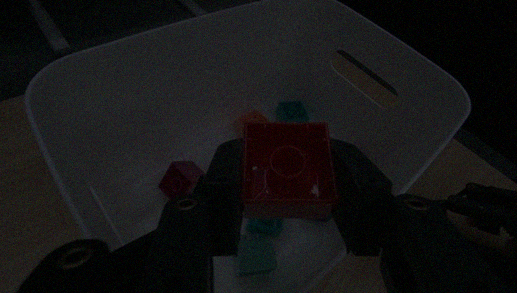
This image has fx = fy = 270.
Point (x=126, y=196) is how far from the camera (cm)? 24.6 cm
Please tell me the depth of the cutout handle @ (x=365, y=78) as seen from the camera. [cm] 42.7 cm
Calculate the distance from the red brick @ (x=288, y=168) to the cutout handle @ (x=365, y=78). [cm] 37.5 cm
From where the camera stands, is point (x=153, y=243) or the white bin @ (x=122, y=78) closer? point (x=153, y=243)
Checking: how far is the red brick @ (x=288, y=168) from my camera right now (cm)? 10.8 cm
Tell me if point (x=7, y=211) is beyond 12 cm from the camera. yes
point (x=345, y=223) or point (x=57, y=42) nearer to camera point (x=345, y=223)
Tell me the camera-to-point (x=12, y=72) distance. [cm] 112.6 cm
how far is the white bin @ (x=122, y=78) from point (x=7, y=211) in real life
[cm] 17.5 cm
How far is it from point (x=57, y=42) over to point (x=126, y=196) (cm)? 136.5 cm
